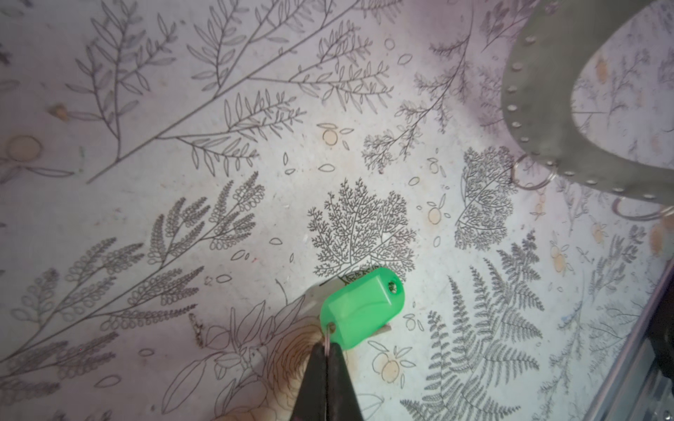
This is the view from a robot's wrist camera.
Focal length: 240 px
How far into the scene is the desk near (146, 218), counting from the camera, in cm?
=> 9
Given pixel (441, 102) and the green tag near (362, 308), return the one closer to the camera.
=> green tag near (362, 308)
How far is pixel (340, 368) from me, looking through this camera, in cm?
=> 8
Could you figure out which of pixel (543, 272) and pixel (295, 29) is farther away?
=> pixel (543, 272)
